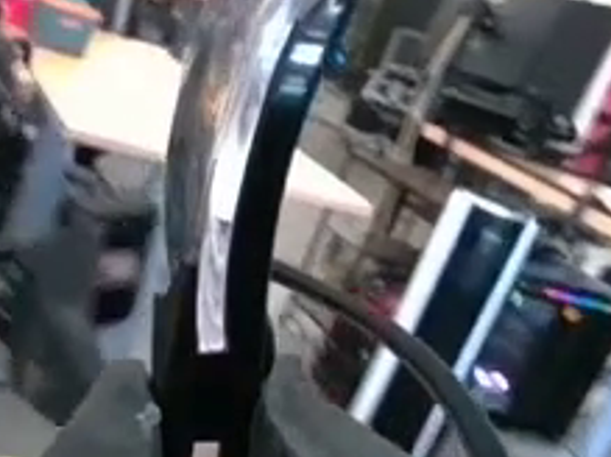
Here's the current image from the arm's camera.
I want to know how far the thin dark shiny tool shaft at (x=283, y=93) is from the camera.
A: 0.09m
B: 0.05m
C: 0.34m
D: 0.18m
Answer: A
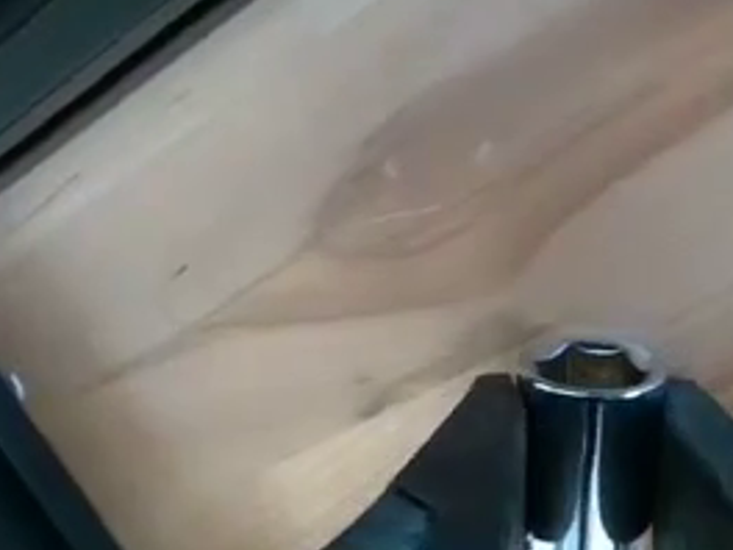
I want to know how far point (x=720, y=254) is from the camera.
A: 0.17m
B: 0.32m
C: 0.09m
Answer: C
